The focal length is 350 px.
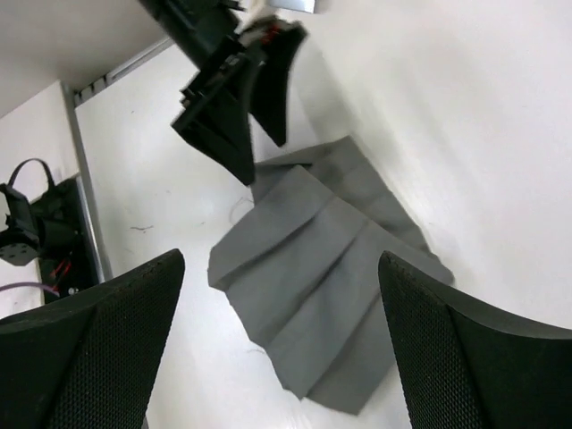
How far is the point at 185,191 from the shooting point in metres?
0.51

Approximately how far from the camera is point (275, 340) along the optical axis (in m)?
0.38

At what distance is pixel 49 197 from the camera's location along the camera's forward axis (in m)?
0.58

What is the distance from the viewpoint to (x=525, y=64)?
401 millimetres

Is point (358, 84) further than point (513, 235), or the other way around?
point (358, 84)

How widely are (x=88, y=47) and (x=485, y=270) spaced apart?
68.2 cm

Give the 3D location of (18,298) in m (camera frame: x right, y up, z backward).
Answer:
(-0.454, -0.142, -0.570)

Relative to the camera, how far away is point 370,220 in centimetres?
38.1

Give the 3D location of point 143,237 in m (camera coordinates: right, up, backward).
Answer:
(-0.225, -0.038, -0.521)

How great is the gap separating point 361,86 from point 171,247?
0.34 m

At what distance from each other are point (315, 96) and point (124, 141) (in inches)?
12.54

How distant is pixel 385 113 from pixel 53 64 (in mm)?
561

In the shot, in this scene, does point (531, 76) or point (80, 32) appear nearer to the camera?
point (531, 76)

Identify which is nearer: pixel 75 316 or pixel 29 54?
pixel 75 316

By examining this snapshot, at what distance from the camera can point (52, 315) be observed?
7.8 cm

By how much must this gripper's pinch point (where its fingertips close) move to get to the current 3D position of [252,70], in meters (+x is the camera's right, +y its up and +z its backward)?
(-0.025, 0.123, -0.108)

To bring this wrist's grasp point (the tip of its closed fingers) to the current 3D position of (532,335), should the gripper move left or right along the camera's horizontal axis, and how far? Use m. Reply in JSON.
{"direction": "right", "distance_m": 0.048}

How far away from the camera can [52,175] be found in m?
0.59

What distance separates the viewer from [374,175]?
0.42 metres

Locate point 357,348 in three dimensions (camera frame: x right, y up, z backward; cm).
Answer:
(6.4, -13.9, -35.7)

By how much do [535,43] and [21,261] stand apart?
704mm

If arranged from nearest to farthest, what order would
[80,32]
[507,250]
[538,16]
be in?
[507,250]
[538,16]
[80,32]

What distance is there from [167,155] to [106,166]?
0.388 feet

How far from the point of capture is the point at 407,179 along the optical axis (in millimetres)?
419

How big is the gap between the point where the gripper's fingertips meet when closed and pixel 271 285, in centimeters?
25.4

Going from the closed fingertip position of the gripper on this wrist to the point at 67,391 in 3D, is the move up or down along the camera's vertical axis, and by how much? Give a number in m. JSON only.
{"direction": "down", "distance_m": 0.019}

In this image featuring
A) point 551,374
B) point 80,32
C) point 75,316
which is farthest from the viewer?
point 80,32
